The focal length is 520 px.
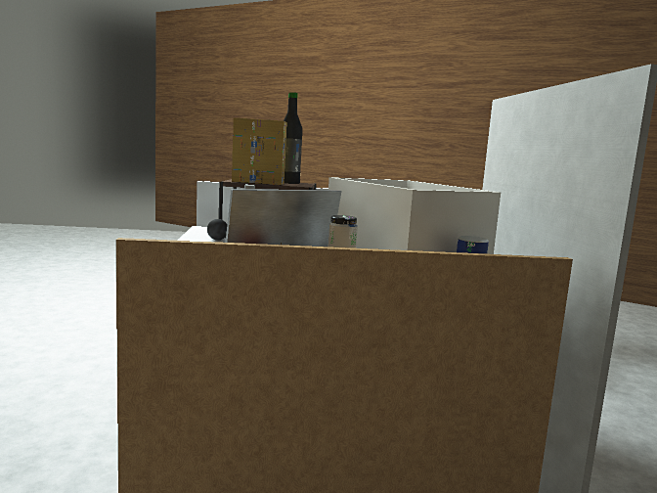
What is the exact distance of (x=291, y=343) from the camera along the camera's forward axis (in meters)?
1.095

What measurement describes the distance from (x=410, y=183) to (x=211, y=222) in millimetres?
644

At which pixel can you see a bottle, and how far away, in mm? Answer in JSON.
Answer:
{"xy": [292, 142], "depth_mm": 1743}

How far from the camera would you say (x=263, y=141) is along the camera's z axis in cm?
164.7

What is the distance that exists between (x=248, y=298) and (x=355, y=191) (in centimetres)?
51.9

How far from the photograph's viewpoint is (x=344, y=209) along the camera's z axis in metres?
1.502

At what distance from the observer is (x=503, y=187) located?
1793 millimetres

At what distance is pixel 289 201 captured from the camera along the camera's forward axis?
4.128ft

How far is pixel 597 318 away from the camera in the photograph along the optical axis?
1243mm

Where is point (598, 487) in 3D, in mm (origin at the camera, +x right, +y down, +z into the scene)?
(871, 777, 1666)

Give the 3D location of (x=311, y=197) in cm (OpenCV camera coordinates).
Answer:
(-4.3, -12.2, 129.3)

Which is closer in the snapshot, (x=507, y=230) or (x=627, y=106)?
(x=627, y=106)

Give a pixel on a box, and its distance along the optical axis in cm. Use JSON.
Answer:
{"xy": [258, 151], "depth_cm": 165.3}

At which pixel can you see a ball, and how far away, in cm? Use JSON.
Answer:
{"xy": [217, 229], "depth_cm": 160.9}

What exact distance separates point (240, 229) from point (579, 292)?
0.866m

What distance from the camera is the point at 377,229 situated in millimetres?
1362

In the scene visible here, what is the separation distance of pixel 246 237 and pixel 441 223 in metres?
0.480

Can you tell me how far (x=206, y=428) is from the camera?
1.112 m

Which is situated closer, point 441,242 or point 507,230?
point 441,242
